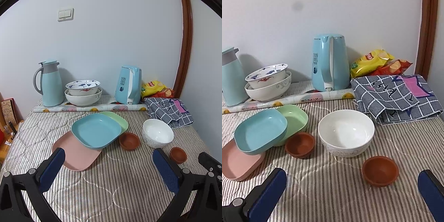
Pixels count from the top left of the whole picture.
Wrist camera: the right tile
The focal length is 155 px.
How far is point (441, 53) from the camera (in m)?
0.52
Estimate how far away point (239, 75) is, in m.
0.48
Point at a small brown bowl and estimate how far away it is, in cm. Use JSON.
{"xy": [380, 171], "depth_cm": 30.9}
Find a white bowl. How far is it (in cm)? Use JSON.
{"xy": [346, 132], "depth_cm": 37.6}
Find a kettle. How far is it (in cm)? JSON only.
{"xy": [330, 62], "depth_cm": 43.2}
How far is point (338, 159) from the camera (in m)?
0.34
